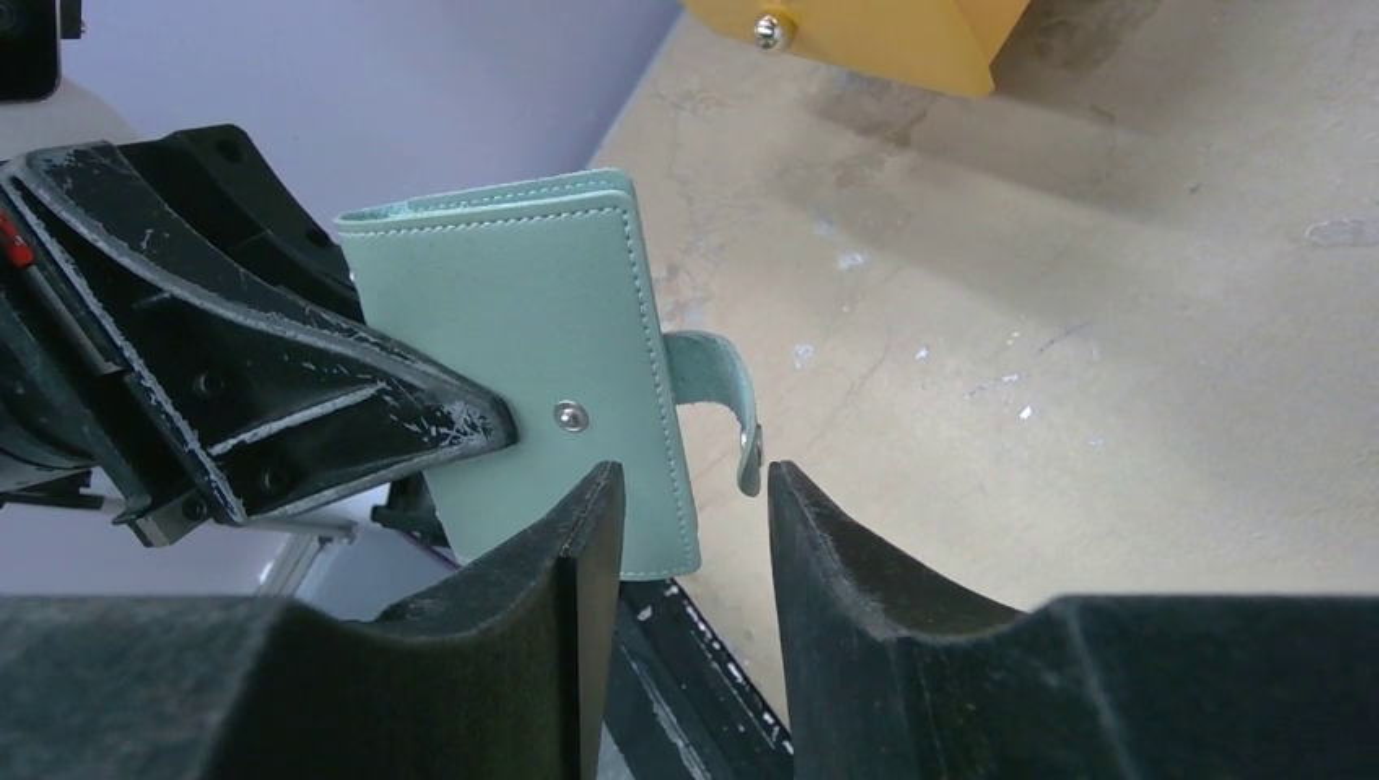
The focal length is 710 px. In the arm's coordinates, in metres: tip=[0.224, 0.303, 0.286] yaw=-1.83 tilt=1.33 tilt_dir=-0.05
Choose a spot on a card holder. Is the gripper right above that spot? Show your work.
Card holder: at (500, 268)
Where the gripper would land: (1049, 582)
Gap right in the image ≈ -0.030 m
Gap up in the image ≈ 0.045 m
Image right, in the arm's axes = (cos(yaw), sin(yaw)) = (cos(-1.83), sin(-1.83)) = (-0.256, -0.967)
Image up, in the arm's axes = (-sin(yaw), cos(yaw)) = (0.967, -0.256)
Move = gap right × image right + gap up × image up = -0.030 × (-0.256, -0.967) + 0.045 × (0.967, -0.256) = (0.051, 0.017) m
Goal = tip + move = (0.224, 0.303) + (0.051, 0.017) = (0.275, 0.320) m
Length of the move = √(0.051² + 0.017²) = 0.054 m
Lined up (within 0.02 m)? 0.054 ≥ 0.02, so no
